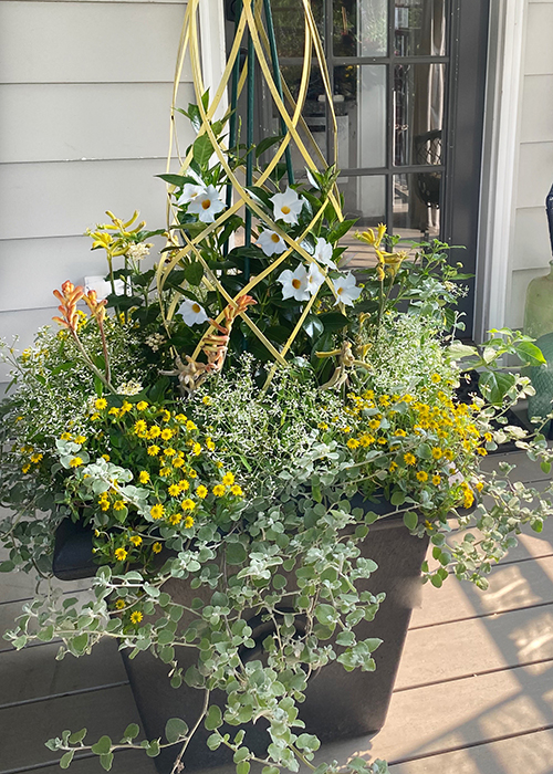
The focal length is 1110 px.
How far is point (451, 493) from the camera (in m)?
1.375
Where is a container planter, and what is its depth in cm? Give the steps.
Pixel: (326, 688)
Edges: (127, 671), (406, 631)
Size in the image = sqrt((406 - 127)**2 + (671 - 631)**2) = 282 px
True size ~ 38.0 cm
Distance = focal length * true size / size in the image = 1110 * 38.0 / 282 = 149.6 cm
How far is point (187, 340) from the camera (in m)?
1.431
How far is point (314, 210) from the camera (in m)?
1.397
